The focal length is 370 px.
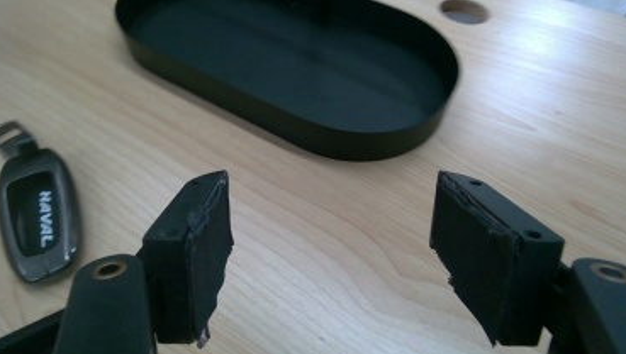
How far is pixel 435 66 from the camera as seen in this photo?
306mm

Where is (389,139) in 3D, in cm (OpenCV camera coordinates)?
(4.9, -2.4, 23.8)

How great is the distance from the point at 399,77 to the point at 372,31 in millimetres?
60

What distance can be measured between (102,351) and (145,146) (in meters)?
0.228

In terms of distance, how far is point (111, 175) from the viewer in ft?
0.782

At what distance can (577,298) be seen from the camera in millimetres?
62

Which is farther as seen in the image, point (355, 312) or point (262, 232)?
point (262, 232)

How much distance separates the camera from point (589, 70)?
1.065ft

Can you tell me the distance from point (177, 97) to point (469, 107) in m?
0.227

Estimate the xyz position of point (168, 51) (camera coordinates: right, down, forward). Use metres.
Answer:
(-0.126, -0.110, 0.316)

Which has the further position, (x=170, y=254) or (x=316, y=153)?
(x=316, y=153)

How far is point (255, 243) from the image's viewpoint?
215 mm

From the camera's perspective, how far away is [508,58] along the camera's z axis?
0.329 metres

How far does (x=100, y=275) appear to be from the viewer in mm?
64

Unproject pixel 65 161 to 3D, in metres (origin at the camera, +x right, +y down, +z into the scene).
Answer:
(-0.168, -0.010, 0.242)

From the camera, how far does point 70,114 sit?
26.8cm

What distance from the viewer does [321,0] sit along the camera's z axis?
0.337 meters

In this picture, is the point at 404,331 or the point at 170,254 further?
the point at 404,331

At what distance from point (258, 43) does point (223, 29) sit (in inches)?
1.59

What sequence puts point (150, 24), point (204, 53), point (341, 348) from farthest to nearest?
point (150, 24), point (204, 53), point (341, 348)

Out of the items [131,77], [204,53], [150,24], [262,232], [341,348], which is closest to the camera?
[341,348]

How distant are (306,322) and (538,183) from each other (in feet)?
0.589

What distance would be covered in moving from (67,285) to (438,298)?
0.663 feet
